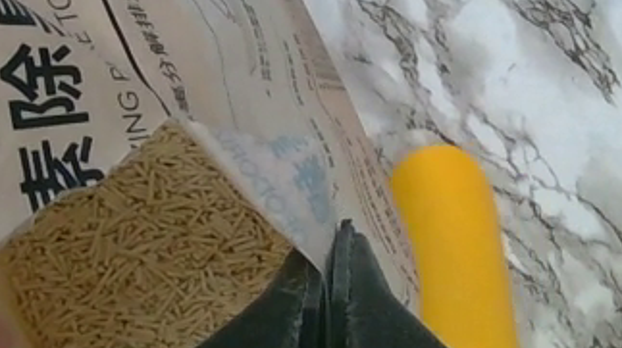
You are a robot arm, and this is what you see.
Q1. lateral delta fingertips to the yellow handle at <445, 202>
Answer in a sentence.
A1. Measured sideways from the fingers, the position of the yellow handle at <445, 202> is 1.5 inches right.

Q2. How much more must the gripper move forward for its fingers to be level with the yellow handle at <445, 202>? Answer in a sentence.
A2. The remaining forward travel before the fingers are even with the yellow handle at <445, 202> is 3.6 inches.

